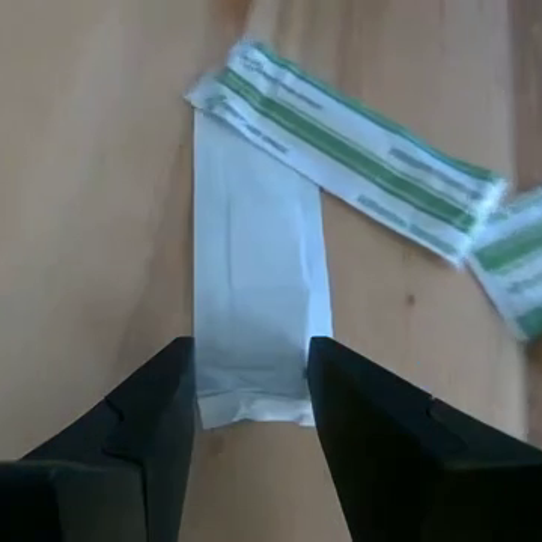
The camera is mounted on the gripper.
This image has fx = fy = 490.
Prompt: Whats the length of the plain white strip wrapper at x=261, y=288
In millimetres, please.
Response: Estimated 71 millimetres.

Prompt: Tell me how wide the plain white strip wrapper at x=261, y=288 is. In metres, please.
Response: Looks like 0.034 metres.

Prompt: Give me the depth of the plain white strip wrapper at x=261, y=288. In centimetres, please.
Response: I'd say 12.2 centimetres.

